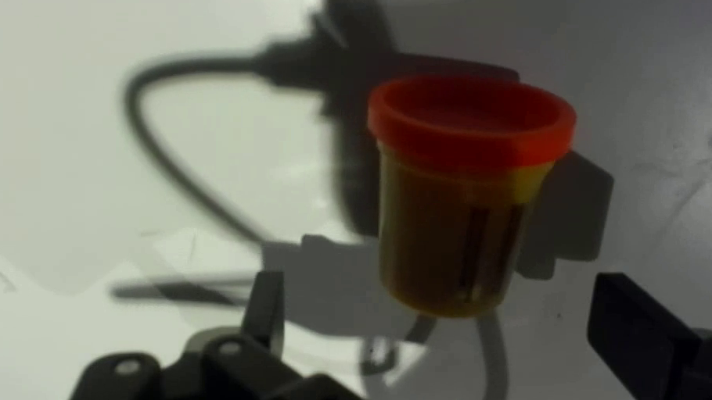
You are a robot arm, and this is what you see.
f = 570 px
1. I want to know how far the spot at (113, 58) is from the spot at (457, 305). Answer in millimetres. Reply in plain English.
Straight line: 131 millimeters.
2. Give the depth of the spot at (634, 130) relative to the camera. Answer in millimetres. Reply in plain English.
169 millimeters.
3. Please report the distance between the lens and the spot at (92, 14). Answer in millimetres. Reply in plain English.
Maybe 178 millimeters.
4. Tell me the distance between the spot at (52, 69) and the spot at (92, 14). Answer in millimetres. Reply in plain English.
Roughly 25 millimeters in a straight line.
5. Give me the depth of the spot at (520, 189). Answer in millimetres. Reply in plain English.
135 millimeters, roughly.
